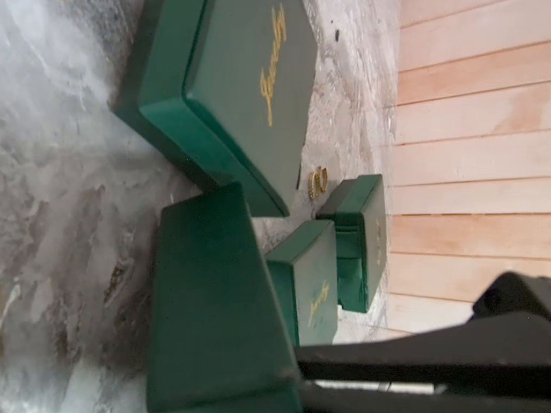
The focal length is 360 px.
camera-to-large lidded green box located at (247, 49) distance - 125 millimeters
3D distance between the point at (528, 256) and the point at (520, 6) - 354 millimeters
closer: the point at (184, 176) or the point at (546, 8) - the point at (184, 176)
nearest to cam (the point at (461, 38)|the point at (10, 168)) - the point at (10, 168)
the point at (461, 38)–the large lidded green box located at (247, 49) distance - 680 millimeters
